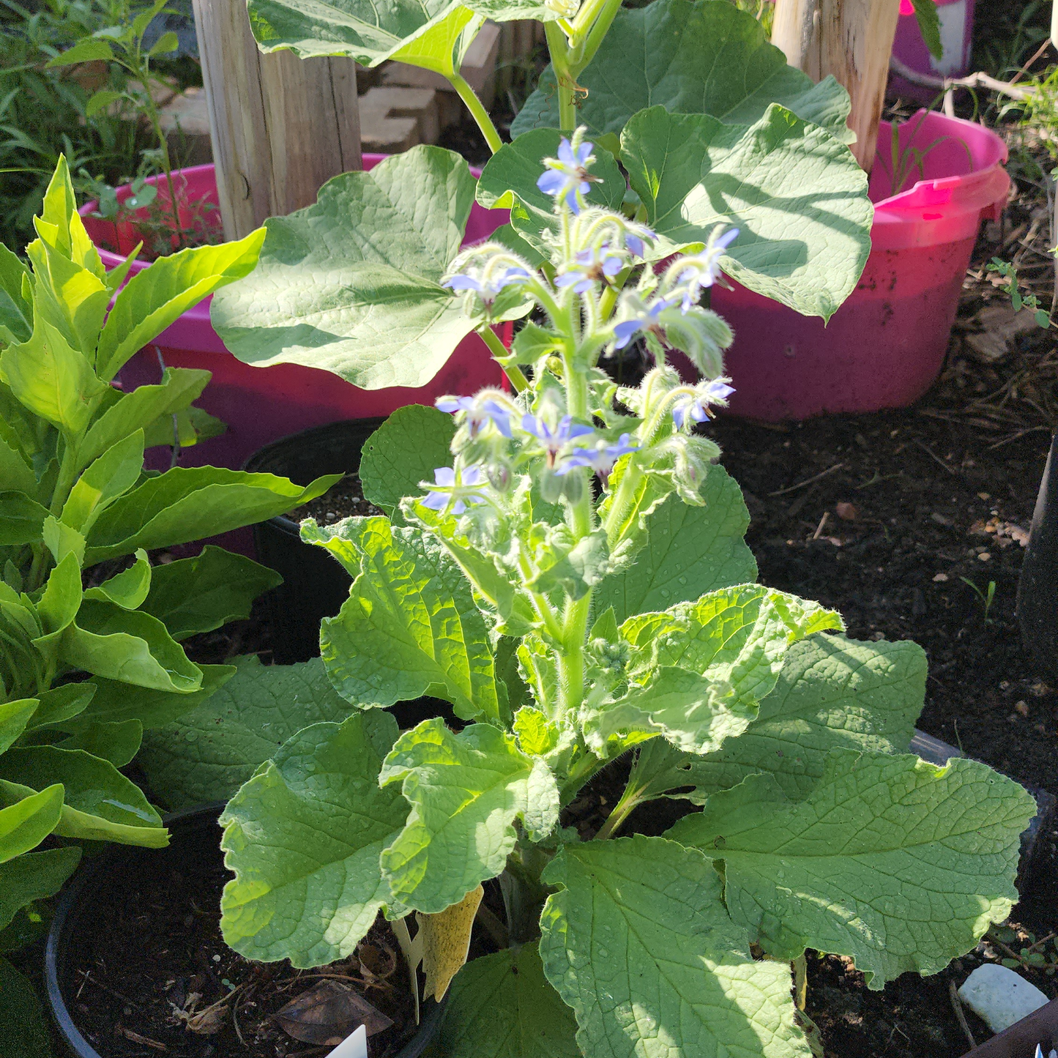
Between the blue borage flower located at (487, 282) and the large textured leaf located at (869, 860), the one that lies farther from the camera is the large textured leaf.
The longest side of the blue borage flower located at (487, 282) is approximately 3 centimeters.
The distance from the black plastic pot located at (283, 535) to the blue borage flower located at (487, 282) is 29 centimeters.
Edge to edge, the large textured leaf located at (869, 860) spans 9 centimeters.
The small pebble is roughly 4 centimeters across.
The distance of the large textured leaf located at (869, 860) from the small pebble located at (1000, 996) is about 10 centimeters.
